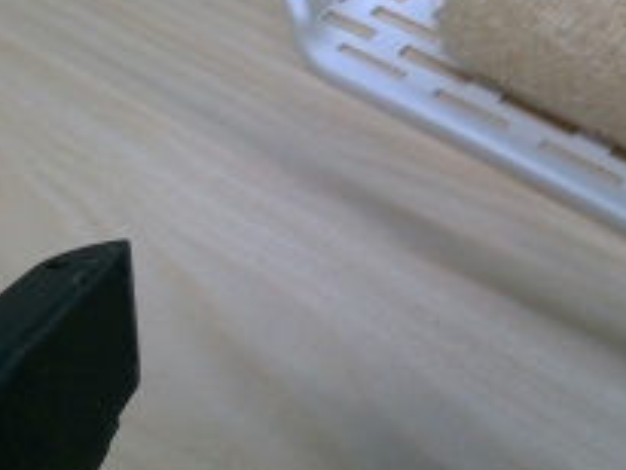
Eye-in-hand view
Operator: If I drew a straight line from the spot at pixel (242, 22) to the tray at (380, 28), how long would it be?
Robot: ~4.2 centimeters.
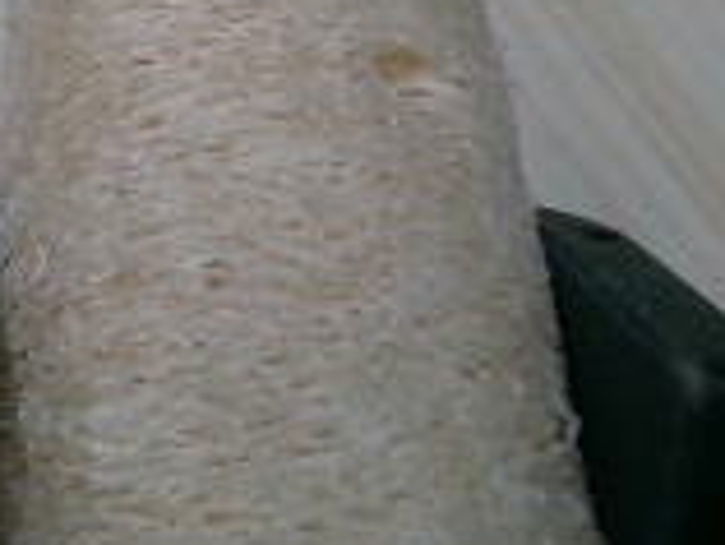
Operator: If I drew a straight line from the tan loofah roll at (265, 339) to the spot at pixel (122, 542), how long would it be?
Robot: ~1.5 centimeters.
